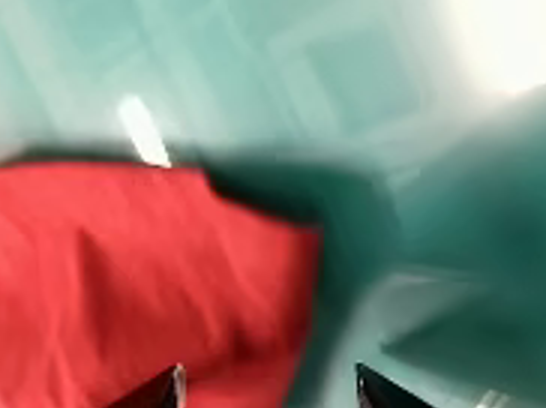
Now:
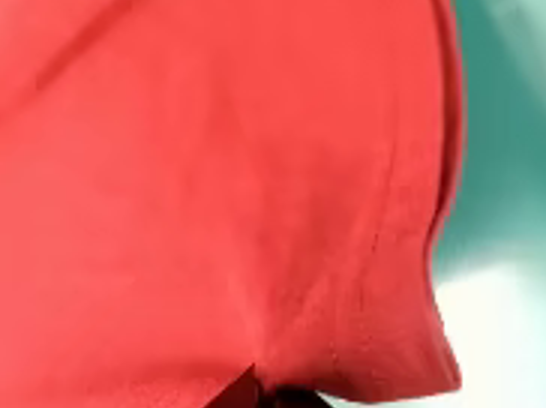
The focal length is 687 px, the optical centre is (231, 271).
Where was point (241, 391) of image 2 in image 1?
on the gripper
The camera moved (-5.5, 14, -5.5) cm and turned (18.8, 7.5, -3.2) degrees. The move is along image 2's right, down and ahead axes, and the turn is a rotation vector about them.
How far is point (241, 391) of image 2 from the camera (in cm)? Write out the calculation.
In image 1: it moves with the camera, so can't triangulate
Depth by eye ≈ 17.3 cm
